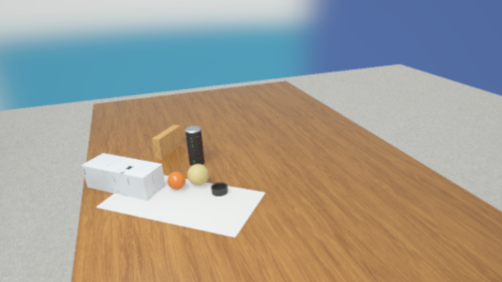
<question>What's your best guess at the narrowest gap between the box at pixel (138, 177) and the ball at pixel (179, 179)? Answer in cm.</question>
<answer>1.7</answer>
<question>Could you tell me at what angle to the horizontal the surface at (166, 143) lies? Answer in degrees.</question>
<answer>90</answer>
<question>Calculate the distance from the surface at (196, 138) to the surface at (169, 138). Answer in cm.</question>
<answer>17.7</answer>
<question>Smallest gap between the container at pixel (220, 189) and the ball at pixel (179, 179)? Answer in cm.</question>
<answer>8.3</answer>
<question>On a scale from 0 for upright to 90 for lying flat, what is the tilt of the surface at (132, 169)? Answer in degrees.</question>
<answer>90</answer>
